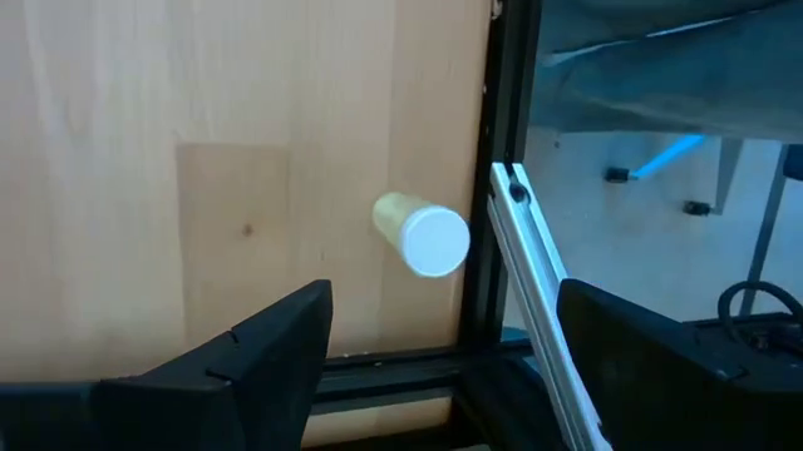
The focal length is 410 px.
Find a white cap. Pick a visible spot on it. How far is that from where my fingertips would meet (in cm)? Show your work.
Where the fingertips would meet: at (442, 300), depth ≈ 11.0 cm
White cap: at (433, 233), depth ≈ 15.2 cm
Forward = object depth - fingertip depth = 15.2 - 11.0 = 4.2 cm
Right of the fingertips ≈ 0.0 cm
Down from the fingertips ≈ -1.8 cm
Total distance = √(forward² + right² + down²) = √(4.2² + 0.0² + (-1.8)²) = 4.6 cm
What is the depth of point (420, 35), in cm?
19.7
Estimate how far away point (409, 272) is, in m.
0.225
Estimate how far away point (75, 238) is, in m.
0.171
